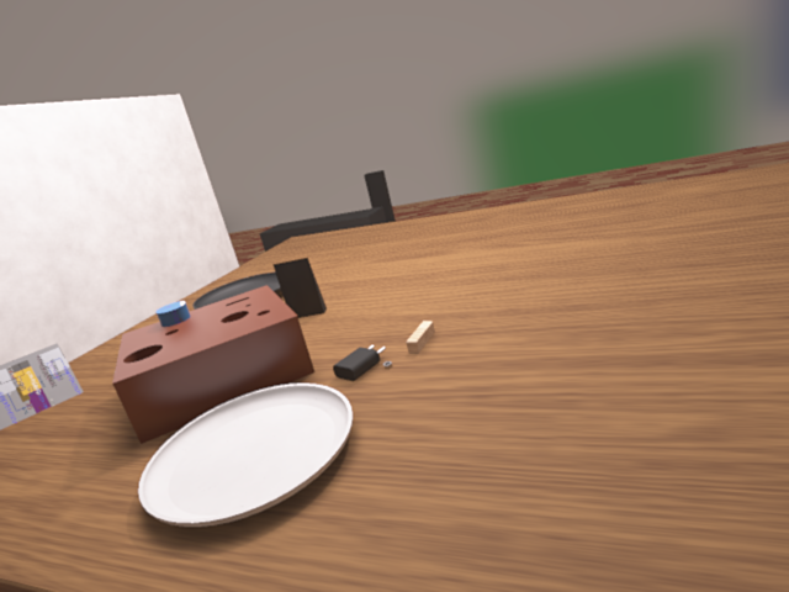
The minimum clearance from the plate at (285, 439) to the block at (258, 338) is 22 mm.
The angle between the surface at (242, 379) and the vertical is 0 deg.
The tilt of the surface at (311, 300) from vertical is 0 deg.
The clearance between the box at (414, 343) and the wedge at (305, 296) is 222 mm.
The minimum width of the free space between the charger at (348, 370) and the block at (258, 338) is 38 mm.
